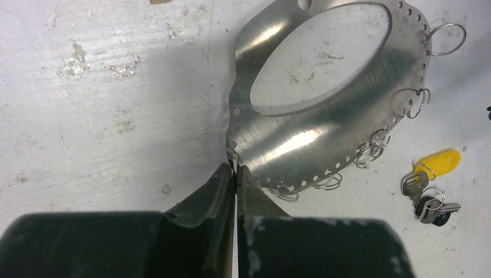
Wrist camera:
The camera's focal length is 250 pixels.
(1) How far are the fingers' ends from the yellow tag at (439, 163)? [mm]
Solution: 189 mm
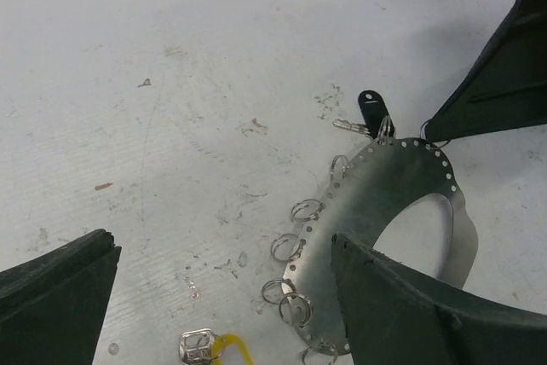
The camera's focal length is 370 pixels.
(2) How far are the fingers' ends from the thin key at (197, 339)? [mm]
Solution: 117 mm
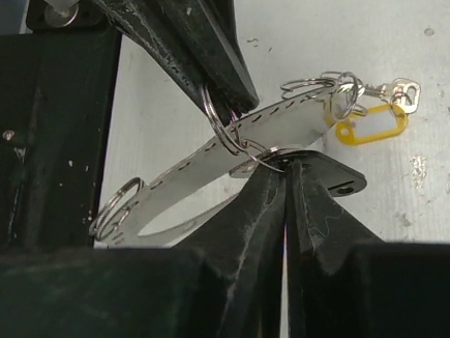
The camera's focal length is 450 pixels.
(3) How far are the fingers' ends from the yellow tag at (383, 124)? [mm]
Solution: 174 mm
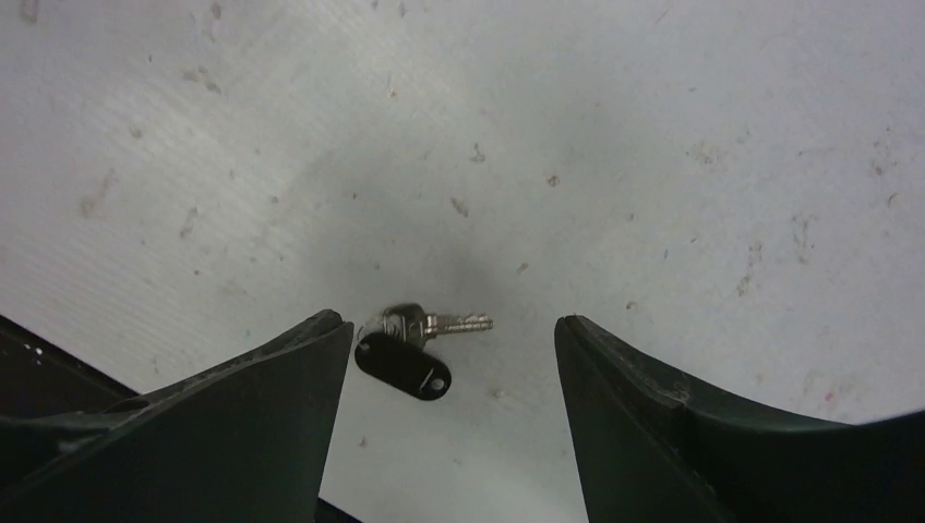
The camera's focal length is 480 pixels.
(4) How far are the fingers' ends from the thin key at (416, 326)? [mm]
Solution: 74 mm
